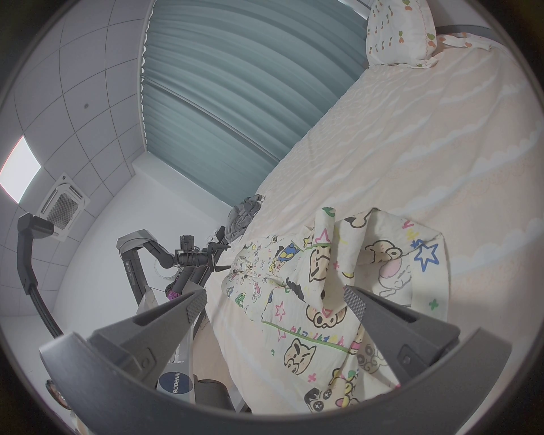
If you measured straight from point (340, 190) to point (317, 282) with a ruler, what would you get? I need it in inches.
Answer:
I'd say 7.5 inches.
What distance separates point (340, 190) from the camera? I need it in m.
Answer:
Roughly 0.255 meters.
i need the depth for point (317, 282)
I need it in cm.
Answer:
12.7 centimeters or so.
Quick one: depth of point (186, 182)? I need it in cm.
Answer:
I'd estimate 266.8 centimeters.
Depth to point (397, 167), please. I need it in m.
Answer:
About 0.160 meters.
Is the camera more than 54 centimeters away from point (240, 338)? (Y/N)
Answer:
N
